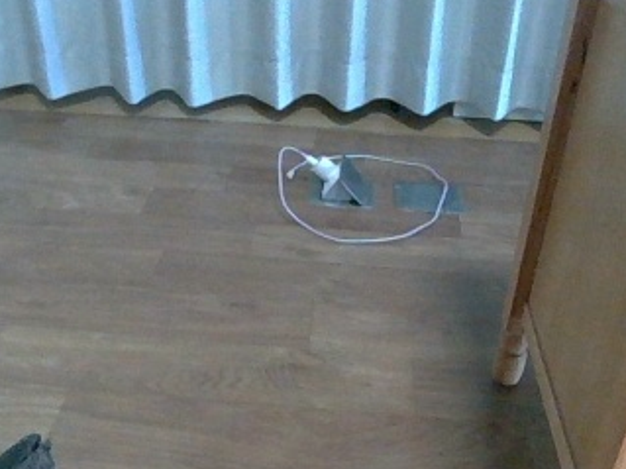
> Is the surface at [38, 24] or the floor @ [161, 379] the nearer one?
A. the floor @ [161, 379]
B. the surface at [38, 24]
A.
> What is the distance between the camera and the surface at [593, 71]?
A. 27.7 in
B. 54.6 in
A.
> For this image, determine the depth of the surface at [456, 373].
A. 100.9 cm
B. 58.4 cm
A.
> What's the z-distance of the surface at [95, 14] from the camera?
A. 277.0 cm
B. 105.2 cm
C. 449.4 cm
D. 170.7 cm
D.
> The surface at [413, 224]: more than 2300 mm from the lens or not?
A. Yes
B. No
B.
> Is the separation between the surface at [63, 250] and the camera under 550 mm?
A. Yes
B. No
B.
